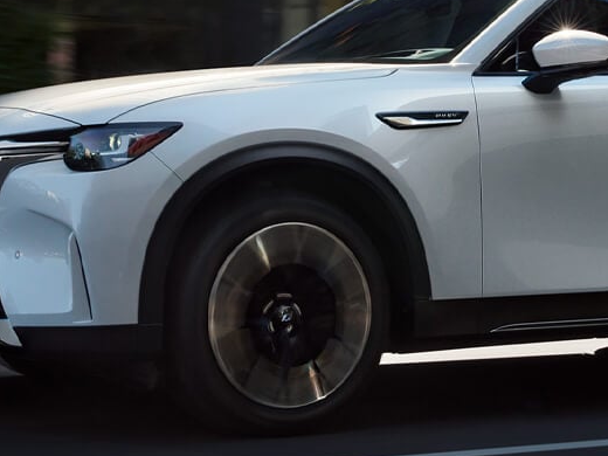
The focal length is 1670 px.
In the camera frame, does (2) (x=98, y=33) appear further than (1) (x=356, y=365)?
Yes

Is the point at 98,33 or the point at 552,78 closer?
the point at 552,78

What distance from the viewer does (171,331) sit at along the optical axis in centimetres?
527

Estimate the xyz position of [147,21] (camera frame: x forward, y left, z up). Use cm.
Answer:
(2049, 192, 254)

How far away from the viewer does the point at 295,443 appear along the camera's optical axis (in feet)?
17.9

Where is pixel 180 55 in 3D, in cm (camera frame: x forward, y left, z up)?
(2099, 156, 217)

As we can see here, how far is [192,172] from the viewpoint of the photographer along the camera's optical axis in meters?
5.24

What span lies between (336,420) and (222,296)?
0.71 meters

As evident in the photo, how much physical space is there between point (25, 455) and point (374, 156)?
1.47 meters

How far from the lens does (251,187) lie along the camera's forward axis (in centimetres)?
543

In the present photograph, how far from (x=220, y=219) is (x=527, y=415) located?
1534 mm

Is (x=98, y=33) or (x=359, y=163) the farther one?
(x=98, y=33)

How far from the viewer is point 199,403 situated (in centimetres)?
533

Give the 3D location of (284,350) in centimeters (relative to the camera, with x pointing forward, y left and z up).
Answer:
(541, 6, -39)

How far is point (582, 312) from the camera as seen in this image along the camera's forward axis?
19.1 feet

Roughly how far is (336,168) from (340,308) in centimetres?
46

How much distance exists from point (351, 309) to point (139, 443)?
82 cm

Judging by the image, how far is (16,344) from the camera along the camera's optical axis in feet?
17.1

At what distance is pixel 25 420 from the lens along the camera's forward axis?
5.89 metres

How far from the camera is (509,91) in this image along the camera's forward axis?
570cm

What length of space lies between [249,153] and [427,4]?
4.25 ft
